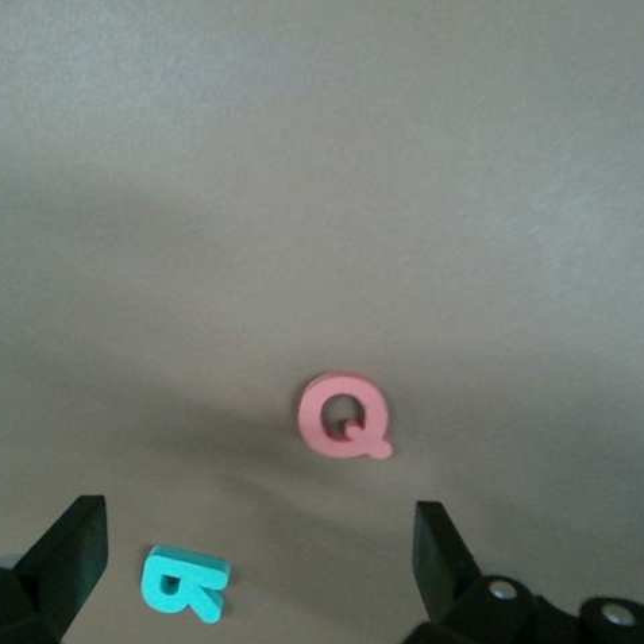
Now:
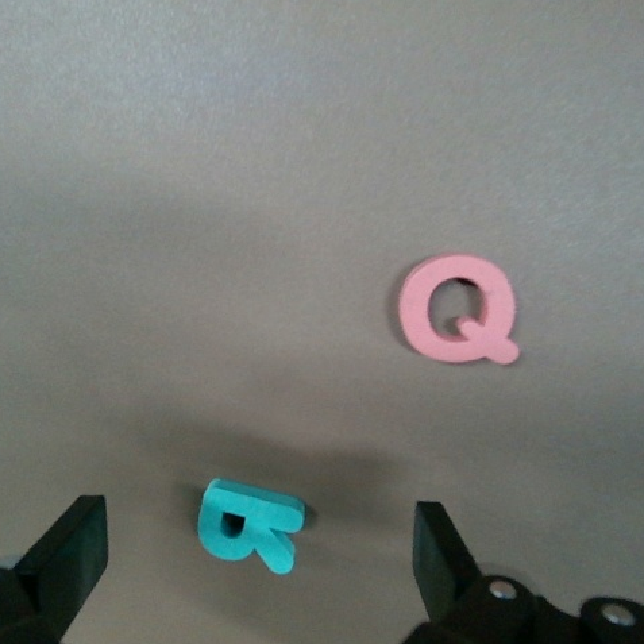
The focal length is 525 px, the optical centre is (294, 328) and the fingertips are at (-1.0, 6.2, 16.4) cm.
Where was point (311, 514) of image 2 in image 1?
[234, 574]
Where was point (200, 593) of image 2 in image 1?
[144, 639]
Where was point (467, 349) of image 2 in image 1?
[352, 447]
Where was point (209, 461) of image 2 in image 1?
[151, 531]
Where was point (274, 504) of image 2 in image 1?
[204, 567]
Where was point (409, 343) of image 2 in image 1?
[307, 443]
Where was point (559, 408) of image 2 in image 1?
[425, 491]
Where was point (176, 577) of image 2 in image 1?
[124, 626]
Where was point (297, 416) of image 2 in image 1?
[222, 496]
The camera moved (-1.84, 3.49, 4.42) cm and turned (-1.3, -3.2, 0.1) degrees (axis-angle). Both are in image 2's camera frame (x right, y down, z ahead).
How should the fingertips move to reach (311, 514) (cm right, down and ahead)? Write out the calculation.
Same point in image 1: (234, 574)
Lens distortion: small
Without the rotation = (234, 574) rotated by (1.3, 3.2, -0.1) degrees = (264, 559)
Parallax in x = 264 − 311 = -47 px
Pixels from centre = 264 − 294 = -30 px
Depth = (focal length × move right − pixels from centre × move ahead) / parallax = (525 × (-1.84) − (-30) × 4.42) / (-47) = (-966 − (-132.6)) / (-47) = -833.4 / (-47) = 17.7 cm
Right of the camera = (x − centre x) × depth / focal length = (311 − 294) × 17.7 / 525 = 0.6 cm
Down from the camera = (y − centre y) × depth / focal length = (514 − 328) × 17.7 / 525 = 6.3 cm
From the fingertips = (right, down, depth) − fingertips = (0.6, 6.3, 17.7) − (-1.0, 6.2, 16.4) = (1.6, 0.1, 1.3) cm
Would closing now pinch that exact spot? maybe
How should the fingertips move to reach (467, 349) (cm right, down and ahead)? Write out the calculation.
Same point in image 1: (352, 447)
Lens distortion: small
Without the rotation = (352, 447) rotated by (1.3, 3.2, -0.1) degrees = (382, 435)
Parallax in y = 435 − 349 = 86 px
Pixels from centre = 435 − 328 = 107 px
Depth = (focal length × move down − pixels from centre × move ahead) / parallax = (525 × 3.49 − 107 × 4.42) / 86 = (1832.25 − 472.94) / 86 = 1359.31 / 86 = 15.8 cm
Right of the camera = (x − centre x) × depth / focal length = (467 − 294) × 15.8 / 525 = 5.2 cm
Down from the camera = (y − centre y) × depth / focal length = (349 − 328) × 15.8 / 525 = 0.6 cm
From the fingertips = (right, down, depth) − fingertips = (5.2, 0.6, 15.8) − (-1.0, 6.2, 16.4) = (6.2, -5.6, -0.6) cm
Would closing now pinch that exact spot? no
